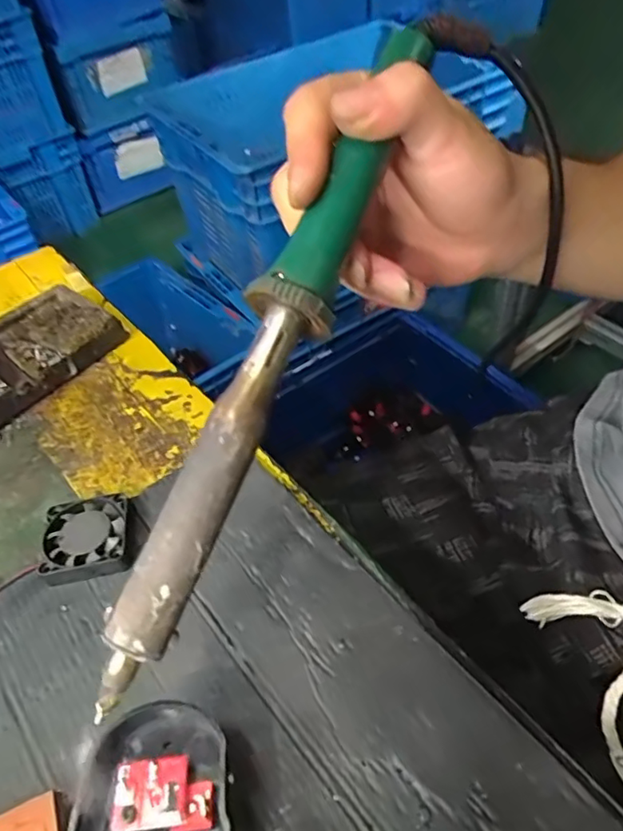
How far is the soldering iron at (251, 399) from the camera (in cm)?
20.1
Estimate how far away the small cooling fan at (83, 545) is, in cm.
28.5
